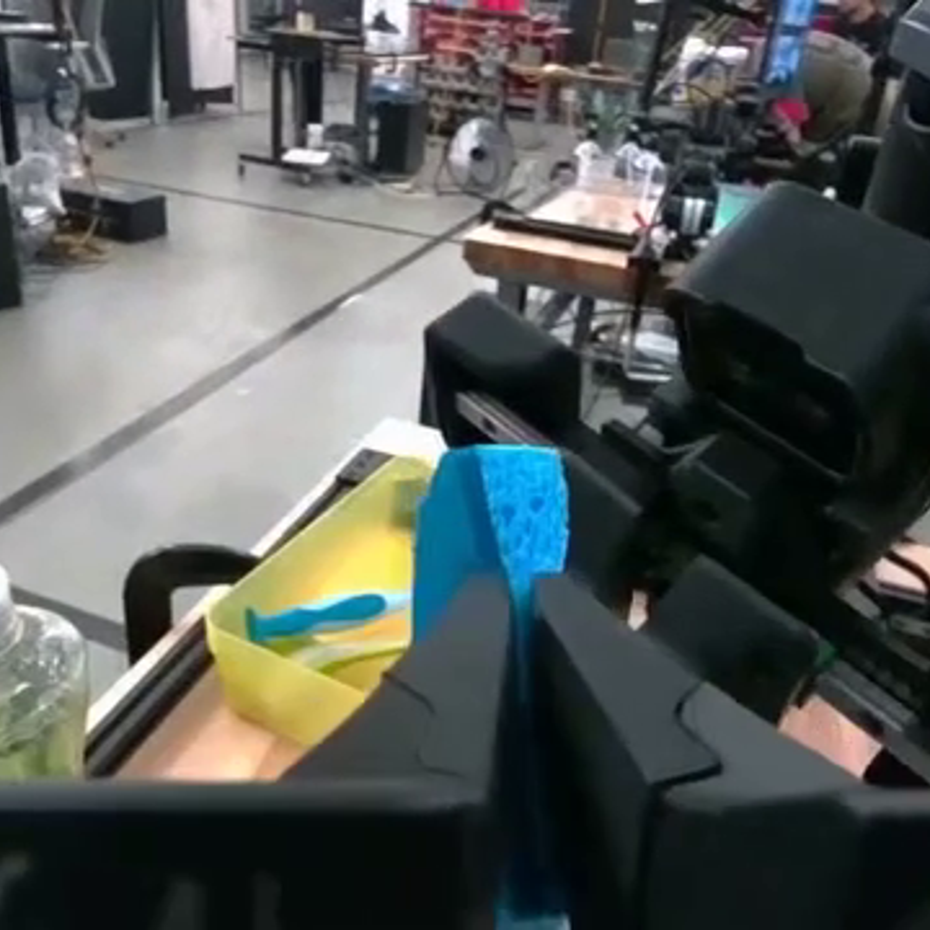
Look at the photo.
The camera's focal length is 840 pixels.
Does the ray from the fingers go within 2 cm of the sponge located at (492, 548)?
Yes
